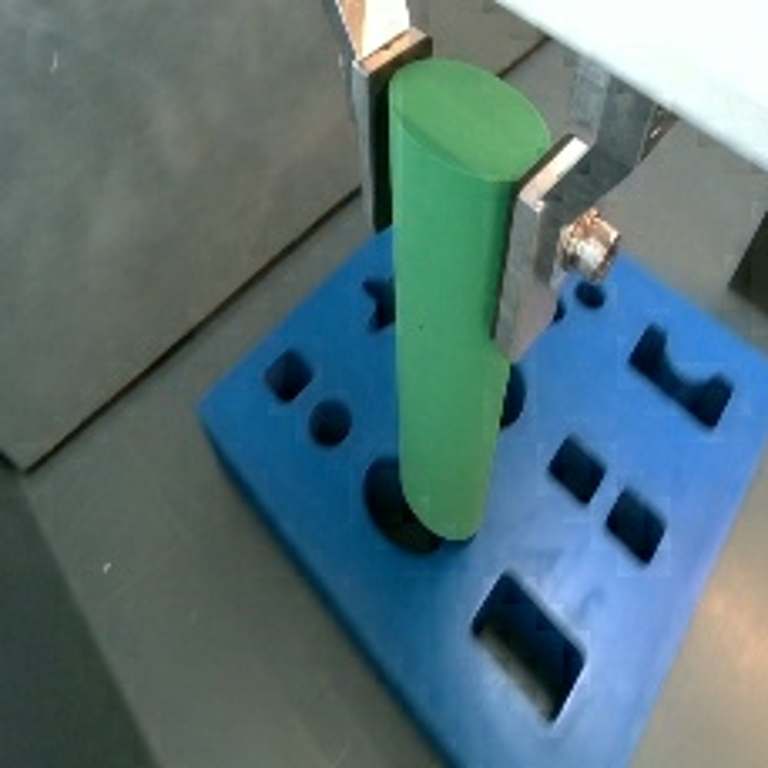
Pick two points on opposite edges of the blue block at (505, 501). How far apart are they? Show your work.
Real size ≈ 23.1 cm
Edge pixels: (359, 639), (703, 315)
Size in the image = √((703 − 359)² + (639 − 315)²) = 473 px
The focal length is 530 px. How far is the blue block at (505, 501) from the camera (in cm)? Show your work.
Distance = focal length × real size / size in the image = 530 × 23.1 / 473 = 25.9 cm
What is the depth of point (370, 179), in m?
0.148
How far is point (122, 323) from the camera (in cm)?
32.5
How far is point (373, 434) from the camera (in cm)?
26.3
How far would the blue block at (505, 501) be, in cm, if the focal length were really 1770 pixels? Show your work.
Distance = focal length × real size / size in the image = 1770 × 23.1 / 473 = 86.4 cm
